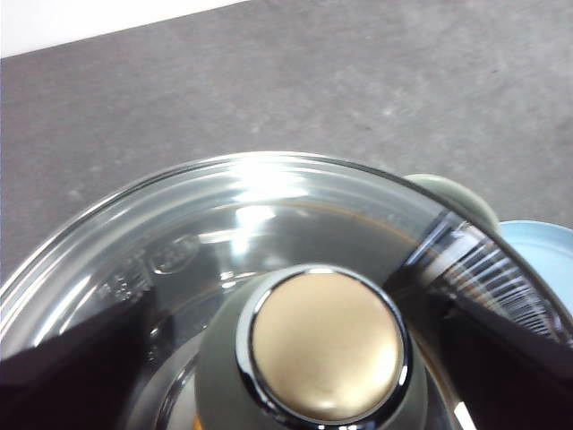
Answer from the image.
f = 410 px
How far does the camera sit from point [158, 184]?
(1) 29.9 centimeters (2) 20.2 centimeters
(2) 20.2 centimeters
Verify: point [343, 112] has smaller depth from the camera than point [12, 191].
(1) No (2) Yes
(1) No
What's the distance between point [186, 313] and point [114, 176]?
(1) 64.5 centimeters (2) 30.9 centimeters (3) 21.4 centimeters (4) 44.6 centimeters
(3) 21.4 centimeters
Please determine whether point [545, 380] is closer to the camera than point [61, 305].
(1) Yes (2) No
(1) Yes
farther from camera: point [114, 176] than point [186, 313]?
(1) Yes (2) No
(1) Yes
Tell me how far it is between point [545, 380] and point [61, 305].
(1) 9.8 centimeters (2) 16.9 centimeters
(2) 16.9 centimeters
